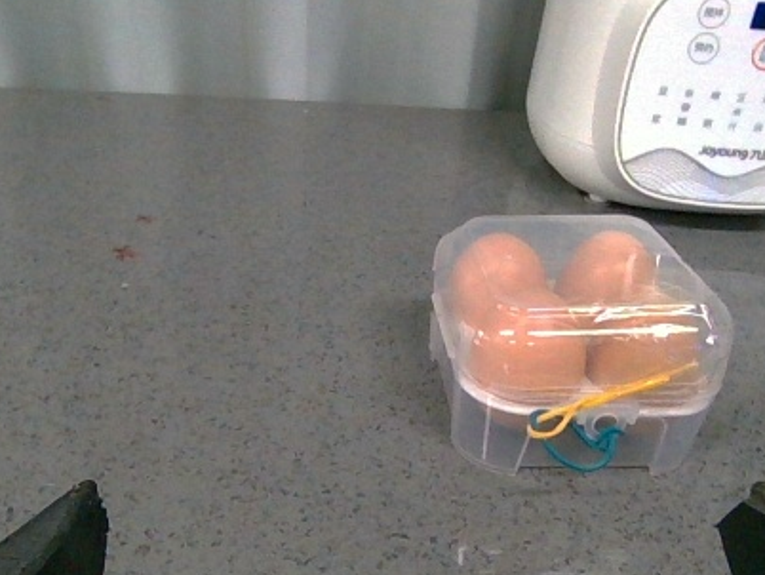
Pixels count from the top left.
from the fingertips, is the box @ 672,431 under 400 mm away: Yep.
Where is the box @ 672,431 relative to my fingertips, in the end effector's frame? Right: 108 mm, down: 92 mm, forward: 144 mm.
